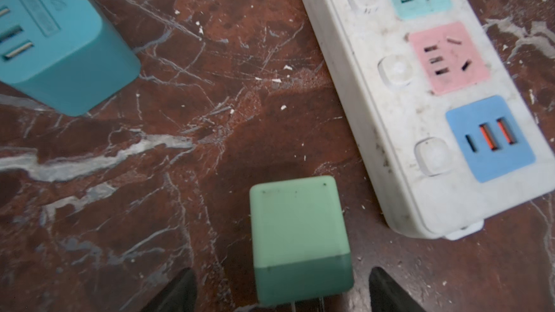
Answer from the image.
**What up/down adjustment of the end effector, in its own frame, centers it on the teal strip located at (x=47, y=31)?**
3.6 in up

**lateral delta fingertips to the teal strip located at (x=47, y=31)**
4.2 in to the left

